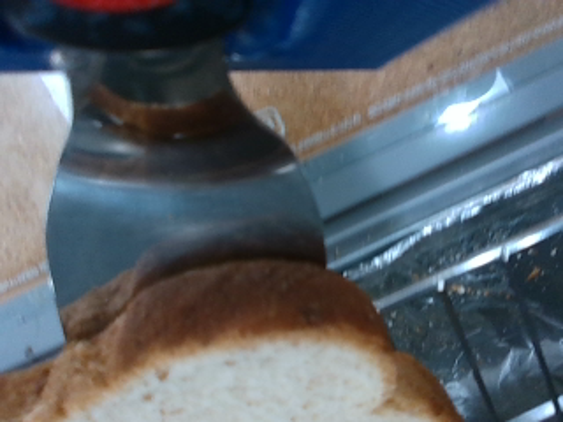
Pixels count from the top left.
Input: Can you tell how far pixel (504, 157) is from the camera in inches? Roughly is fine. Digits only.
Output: 7
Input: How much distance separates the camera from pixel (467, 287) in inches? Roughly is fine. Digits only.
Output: 8
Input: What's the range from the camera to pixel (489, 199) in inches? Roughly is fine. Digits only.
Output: 7
